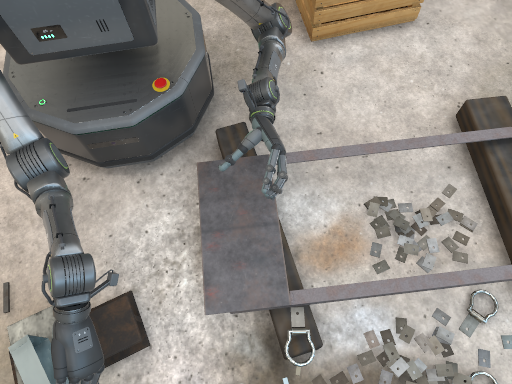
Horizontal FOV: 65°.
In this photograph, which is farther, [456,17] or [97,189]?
[456,17]

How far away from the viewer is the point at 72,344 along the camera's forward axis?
0.738 meters

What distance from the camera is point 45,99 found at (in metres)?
1.070

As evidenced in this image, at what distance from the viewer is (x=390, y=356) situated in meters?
1.000

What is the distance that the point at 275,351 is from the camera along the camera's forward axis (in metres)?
1.024

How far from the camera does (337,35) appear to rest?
1459mm

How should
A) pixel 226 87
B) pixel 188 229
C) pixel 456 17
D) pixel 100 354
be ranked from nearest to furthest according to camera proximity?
pixel 100 354 → pixel 188 229 → pixel 226 87 → pixel 456 17

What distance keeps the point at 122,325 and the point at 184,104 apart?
1.994ft

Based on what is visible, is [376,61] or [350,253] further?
[376,61]

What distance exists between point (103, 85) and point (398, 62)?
0.985 m

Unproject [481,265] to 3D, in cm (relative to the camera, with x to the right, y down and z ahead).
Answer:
(61.8, 20.2, 109.4)

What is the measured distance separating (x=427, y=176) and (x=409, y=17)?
63.4cm

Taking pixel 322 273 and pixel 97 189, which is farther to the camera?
pixel 97 189

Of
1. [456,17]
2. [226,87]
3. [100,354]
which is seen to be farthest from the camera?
[456,17]

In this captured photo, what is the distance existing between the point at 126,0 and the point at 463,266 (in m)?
1.083

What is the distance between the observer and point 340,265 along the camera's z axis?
1.110 m

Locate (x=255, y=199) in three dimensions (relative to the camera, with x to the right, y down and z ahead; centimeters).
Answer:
(-0.1, 2.0, 107.3)

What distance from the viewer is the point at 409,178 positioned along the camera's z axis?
47.77 inches

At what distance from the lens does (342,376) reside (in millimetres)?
991

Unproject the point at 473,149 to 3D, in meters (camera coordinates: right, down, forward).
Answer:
(0.660, -0.129, 1.211)

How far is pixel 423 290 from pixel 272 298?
0.371m

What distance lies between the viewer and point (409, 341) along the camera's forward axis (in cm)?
101.5

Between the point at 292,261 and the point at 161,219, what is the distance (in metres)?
0.420
